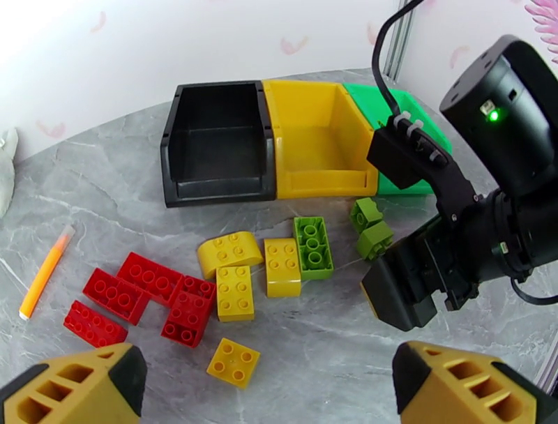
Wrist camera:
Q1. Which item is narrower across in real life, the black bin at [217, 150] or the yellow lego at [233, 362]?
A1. the yellow lego

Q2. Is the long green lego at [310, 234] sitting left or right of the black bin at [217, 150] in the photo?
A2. right

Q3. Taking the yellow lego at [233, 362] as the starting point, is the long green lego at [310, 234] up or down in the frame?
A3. up

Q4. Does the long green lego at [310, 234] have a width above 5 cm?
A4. no

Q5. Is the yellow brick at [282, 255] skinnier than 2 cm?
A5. no

